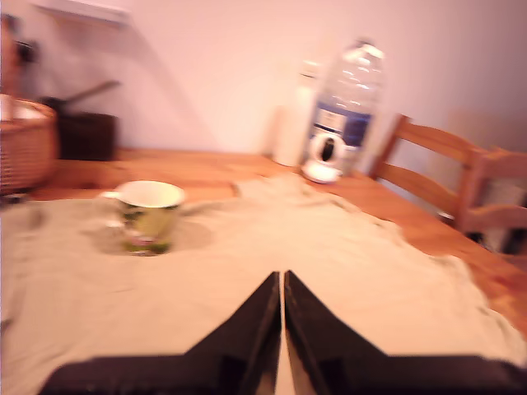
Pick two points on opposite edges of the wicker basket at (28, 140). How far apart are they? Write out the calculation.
Actual span ≈ 14.8 cm
Edges: (29, 101), (29, 187)
Span in the image = 187 - 101 = 86 px
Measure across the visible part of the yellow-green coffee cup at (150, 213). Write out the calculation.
Actual span ≈ 10.8 cm
Edges: (136, 181), (166, 250)
Span in the image = sqrt((166 - 136)^2 + (250 - 181)^2) = 75 px
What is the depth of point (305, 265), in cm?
56.1
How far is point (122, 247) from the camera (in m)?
0.508
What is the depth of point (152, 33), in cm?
78.2
